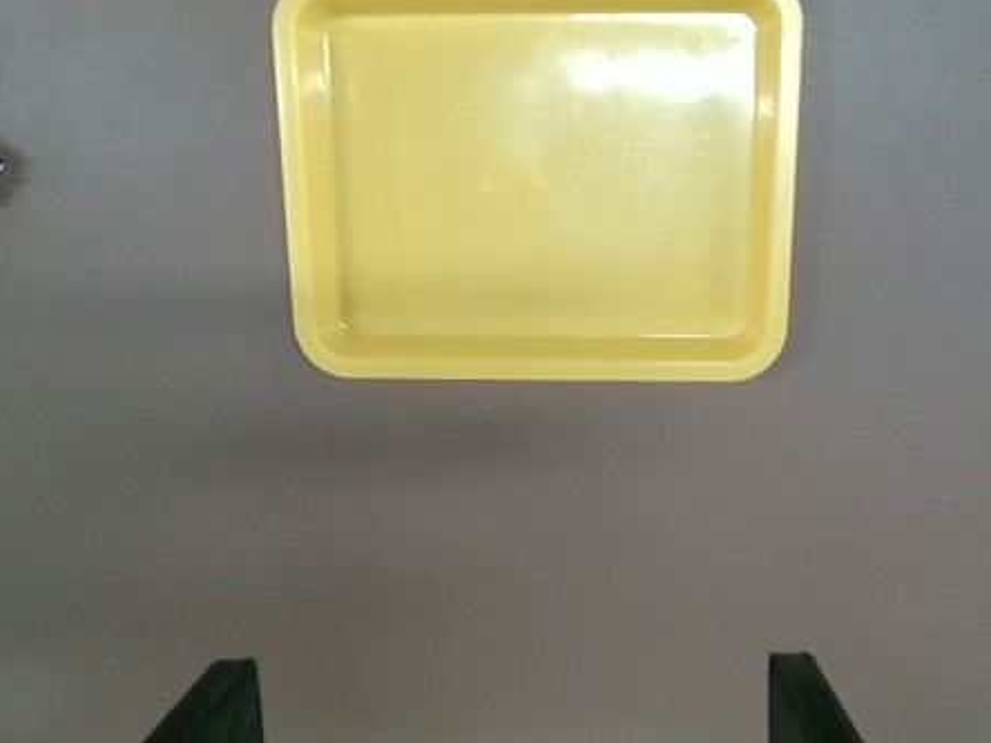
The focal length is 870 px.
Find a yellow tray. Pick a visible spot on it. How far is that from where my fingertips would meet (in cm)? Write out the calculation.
Where the fingertips would meet: at (515, 670), depth: about 16.4 cm
Yellow tray: at (539, 157), depth: about 58.2 cm
Ahead = object depth - fingertip depth = 58.2 - 16.4 = 41.8 cm
Right of the fingertips: about -1.2 cm
Down from the fingertips: about -19.4 cm
Total distance = sqrt(ahead^2 + right^2 + down^2) = sqrt(41.8^2 + (-1.2)^2 + (-19.4)^2) = 46.1 cm
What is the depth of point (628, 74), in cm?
56.7
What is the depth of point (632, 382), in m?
0.610
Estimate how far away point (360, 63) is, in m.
0.575
